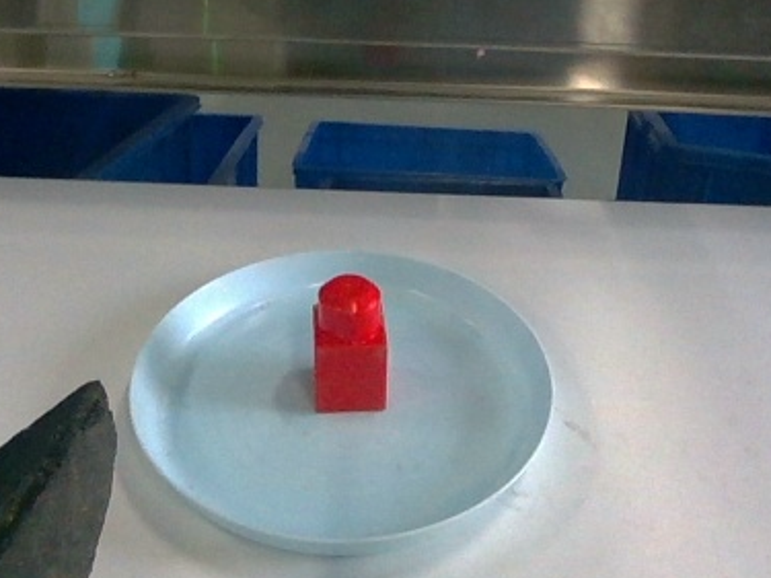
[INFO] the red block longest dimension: 6.1 cm
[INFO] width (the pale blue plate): 17.9 cm
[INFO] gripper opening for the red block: 2.9 cm
